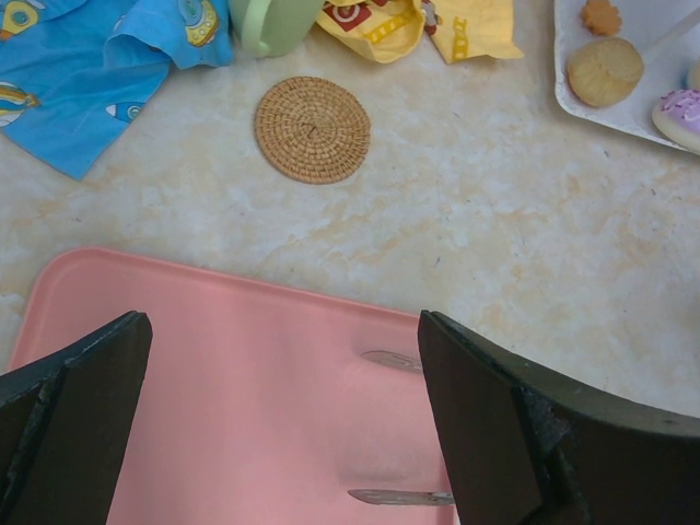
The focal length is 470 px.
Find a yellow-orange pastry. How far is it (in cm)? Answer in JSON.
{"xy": [604, 65], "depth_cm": 42.4}
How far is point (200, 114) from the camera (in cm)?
37.9
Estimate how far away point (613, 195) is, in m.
0.436
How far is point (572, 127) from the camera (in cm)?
45.0
